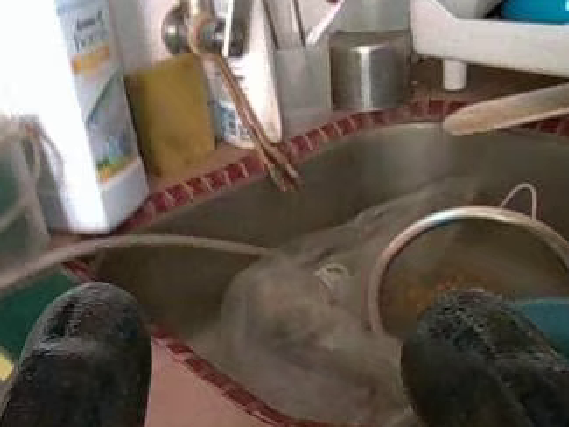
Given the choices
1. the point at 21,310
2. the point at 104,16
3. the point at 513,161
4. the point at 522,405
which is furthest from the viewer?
the point at 513,161

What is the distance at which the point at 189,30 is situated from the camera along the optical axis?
1.990ft

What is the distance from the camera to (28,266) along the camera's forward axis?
0.466 m

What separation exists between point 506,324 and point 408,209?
22.67 inches

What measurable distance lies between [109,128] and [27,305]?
6.59 inches

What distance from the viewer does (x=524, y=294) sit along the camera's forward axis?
0.609m

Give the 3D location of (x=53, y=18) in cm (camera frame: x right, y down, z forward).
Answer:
(-14.9, -12.6, 45.7)

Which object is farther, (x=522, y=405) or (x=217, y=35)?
(x=217, y=35)

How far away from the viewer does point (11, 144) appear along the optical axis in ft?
1.531

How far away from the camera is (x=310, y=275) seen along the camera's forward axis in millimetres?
606

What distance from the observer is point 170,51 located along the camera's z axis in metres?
0.632

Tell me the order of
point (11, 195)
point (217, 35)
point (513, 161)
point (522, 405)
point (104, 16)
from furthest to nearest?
point (513, 161) → point (217, 35) → point (104, 16) → point (11, 195) → point (522, 405)

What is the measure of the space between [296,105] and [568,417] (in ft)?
2.004

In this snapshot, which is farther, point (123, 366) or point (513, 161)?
point (513, 161)

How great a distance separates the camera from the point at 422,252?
620mm

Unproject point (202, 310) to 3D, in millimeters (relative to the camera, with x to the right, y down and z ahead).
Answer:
(-69, 81, 584)

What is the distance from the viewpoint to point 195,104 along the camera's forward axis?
0.628 meters

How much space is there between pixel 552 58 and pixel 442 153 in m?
0.128

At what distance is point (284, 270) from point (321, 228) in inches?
3.80

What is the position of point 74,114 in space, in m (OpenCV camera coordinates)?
(-0.145, -0.068, 0.484)

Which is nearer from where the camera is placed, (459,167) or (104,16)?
(104,16)

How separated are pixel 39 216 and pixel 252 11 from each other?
251 mm

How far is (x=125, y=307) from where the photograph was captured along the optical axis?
98 mm
